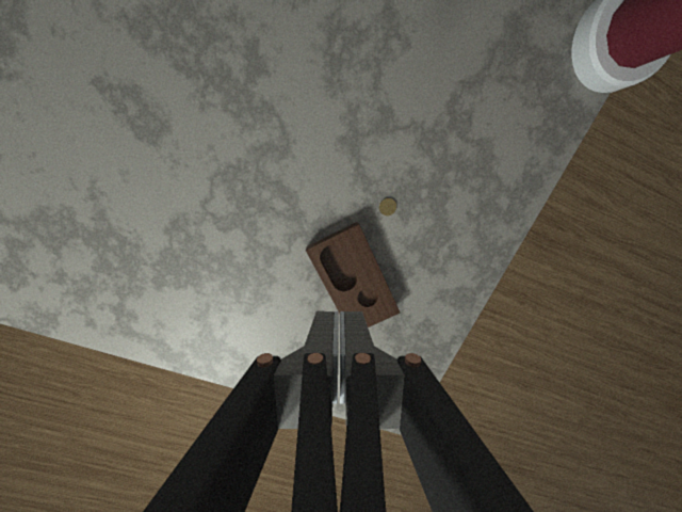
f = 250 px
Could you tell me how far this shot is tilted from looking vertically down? Approximately 15 degrees.
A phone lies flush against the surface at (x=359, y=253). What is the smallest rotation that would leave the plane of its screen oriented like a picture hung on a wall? Approximately 90 degrees.
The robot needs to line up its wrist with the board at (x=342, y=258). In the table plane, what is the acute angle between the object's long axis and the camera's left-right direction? Approximately 64 degrees.
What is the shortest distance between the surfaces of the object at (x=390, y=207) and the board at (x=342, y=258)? Approximately 28 millimeters.
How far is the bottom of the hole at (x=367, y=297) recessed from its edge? Approximately 8 millimeters.
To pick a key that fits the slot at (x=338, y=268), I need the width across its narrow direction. Approximately 29 millimeters.
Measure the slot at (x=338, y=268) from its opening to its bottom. Approximately 14 millimeters.
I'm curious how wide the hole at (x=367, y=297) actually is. Approximately 24 millimeters.
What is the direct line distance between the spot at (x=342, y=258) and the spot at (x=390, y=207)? Approximately 79 millimeters.
